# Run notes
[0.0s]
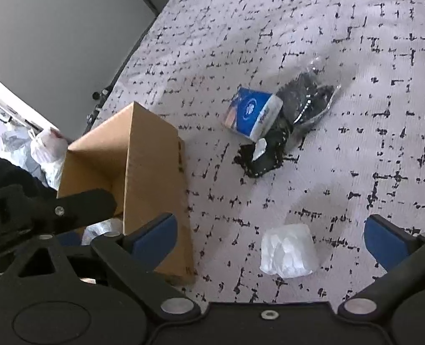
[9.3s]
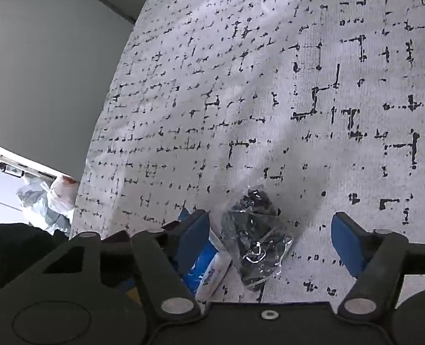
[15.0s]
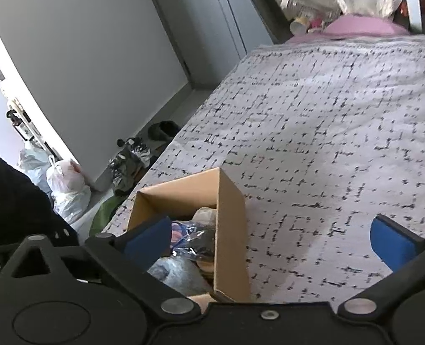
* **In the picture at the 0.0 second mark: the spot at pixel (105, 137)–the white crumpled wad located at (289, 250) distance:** 0.278 metres
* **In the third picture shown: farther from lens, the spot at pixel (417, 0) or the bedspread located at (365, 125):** the spot at pixel (417, 0)
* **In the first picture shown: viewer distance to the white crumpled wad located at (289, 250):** 0.228 metres
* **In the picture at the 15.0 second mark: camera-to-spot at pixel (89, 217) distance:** 1.436 metres
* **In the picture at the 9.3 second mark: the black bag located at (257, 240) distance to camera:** 0.203 metres
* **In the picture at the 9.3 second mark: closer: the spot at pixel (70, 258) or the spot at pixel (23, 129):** the spot at pixel (70, 258)
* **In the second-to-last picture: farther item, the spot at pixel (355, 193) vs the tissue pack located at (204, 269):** the tissue pack located at (204, 269)
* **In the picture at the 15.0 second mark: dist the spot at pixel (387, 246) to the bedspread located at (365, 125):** 0.433 metres
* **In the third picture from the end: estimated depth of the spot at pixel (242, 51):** 0.420 metres
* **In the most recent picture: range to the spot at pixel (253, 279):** 0.396 metres
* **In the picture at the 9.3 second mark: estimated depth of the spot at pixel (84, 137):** 1.433 metres
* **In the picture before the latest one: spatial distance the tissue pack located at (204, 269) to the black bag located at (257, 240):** 0.058 metres
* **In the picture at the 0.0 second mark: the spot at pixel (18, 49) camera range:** 1.125 metres
